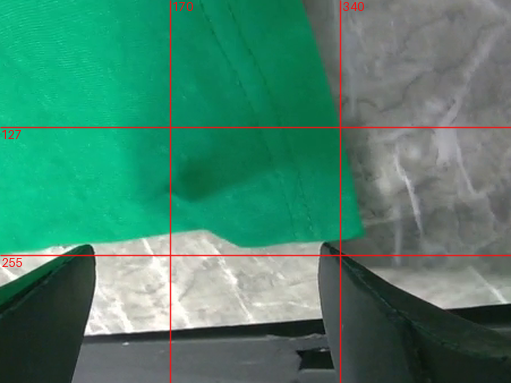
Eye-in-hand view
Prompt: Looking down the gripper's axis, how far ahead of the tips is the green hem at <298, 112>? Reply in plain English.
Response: Around 0.010 m forward.

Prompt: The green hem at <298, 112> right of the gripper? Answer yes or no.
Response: yes

